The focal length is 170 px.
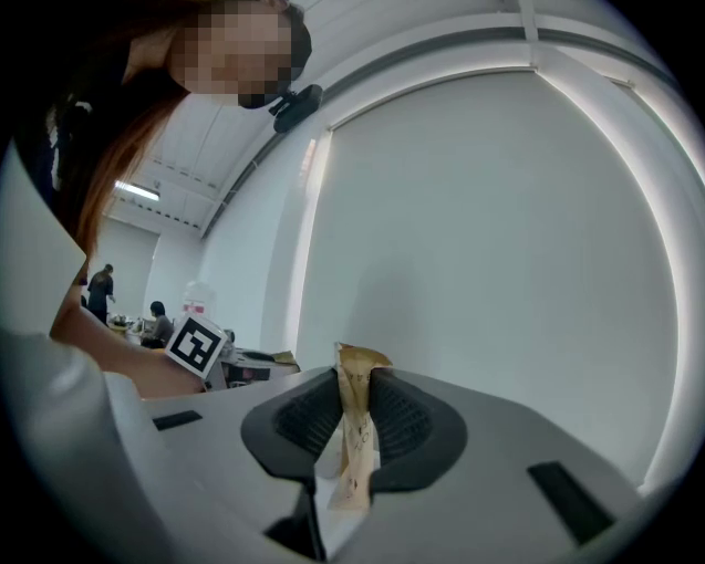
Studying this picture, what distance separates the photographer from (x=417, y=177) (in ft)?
1.89

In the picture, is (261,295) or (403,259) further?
(261,295)

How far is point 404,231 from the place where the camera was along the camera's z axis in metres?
0.56

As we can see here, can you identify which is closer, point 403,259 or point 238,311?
point 403,259

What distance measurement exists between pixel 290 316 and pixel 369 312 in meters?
0.40

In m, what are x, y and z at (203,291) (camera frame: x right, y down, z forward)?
(-1.410, 0.087, 1.277)

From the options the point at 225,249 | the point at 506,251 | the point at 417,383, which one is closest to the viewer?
the point at 417,383

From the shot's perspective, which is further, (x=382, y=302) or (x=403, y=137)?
(x=403, y=137)

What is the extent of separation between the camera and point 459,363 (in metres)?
0.37

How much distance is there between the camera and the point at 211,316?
1319mm

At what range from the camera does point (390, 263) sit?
56.2cm

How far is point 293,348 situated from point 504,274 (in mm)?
844

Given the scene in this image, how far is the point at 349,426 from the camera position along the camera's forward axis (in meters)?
0.09

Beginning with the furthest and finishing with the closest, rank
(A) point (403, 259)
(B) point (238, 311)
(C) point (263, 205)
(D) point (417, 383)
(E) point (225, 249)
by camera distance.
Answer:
(E) point (225, 249), (C) point (263, 205), (B) point (238, 311), (A) point (403, 259), (D) point (417, 383)

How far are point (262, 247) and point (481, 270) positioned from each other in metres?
0.94

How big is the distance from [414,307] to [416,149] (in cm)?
69.3

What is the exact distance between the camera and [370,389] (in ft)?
0.31

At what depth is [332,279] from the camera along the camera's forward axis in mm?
699

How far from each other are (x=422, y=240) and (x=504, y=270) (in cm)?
26.0

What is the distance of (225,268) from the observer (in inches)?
50.01

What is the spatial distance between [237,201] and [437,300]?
7.925ft

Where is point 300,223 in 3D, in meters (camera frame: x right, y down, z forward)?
(-0.278, -0.310, 0.848)

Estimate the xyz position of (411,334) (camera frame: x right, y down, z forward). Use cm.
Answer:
(17.2, 15.5, 46.5)
